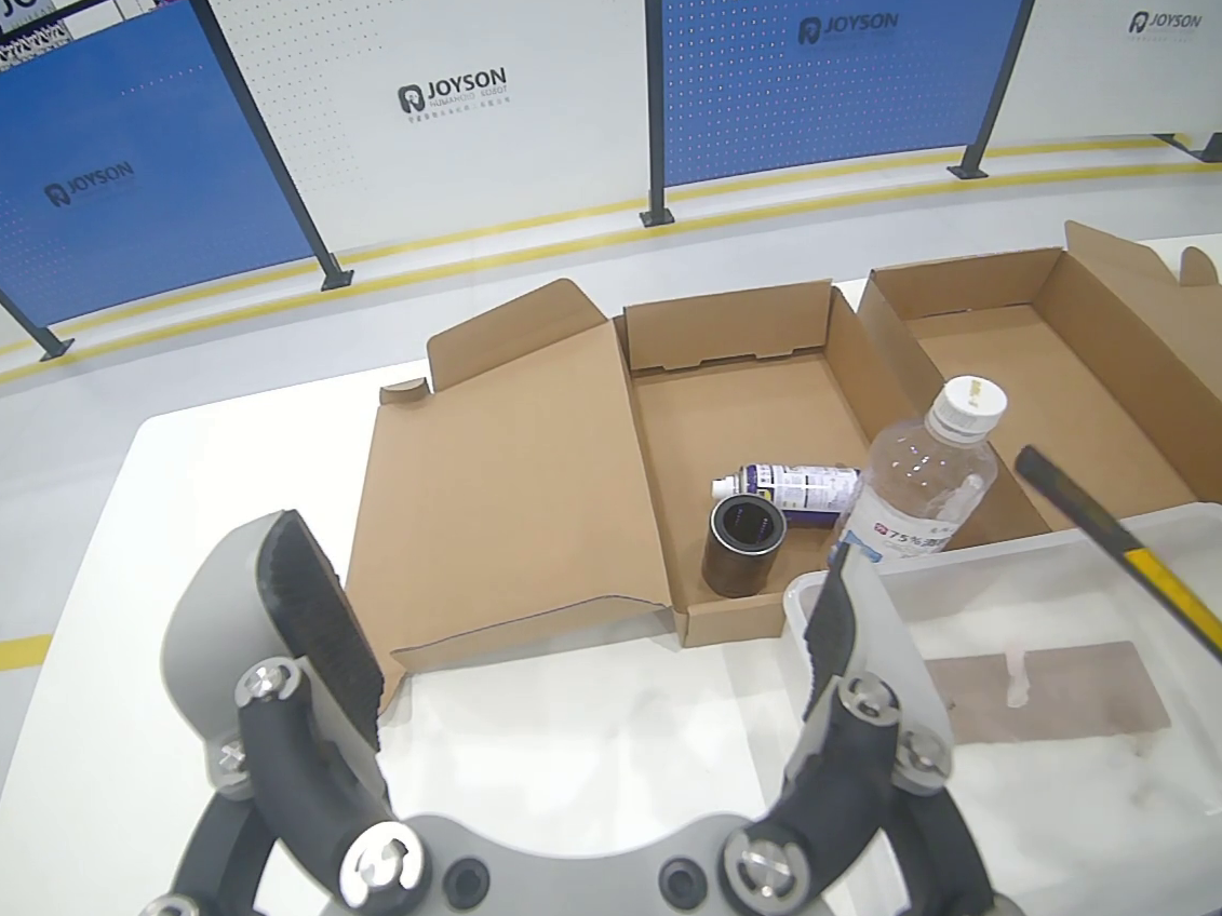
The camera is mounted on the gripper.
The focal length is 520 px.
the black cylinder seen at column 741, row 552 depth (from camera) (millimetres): 344
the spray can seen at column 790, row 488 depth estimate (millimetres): 399
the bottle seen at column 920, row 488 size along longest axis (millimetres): 112
